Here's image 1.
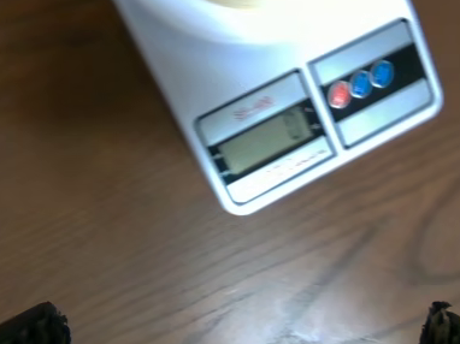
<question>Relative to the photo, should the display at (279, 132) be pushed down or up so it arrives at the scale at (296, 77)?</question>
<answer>up</answer>
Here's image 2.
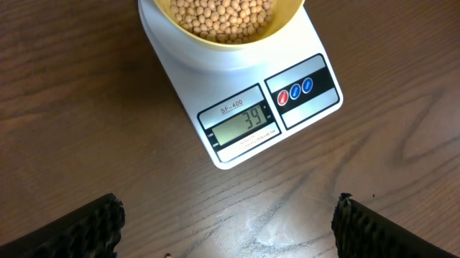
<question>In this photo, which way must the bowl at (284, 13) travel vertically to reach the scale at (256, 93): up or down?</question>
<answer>down</answer>
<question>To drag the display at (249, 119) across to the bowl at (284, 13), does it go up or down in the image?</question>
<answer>up</answer>
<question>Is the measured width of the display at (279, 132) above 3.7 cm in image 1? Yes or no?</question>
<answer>no</answer>
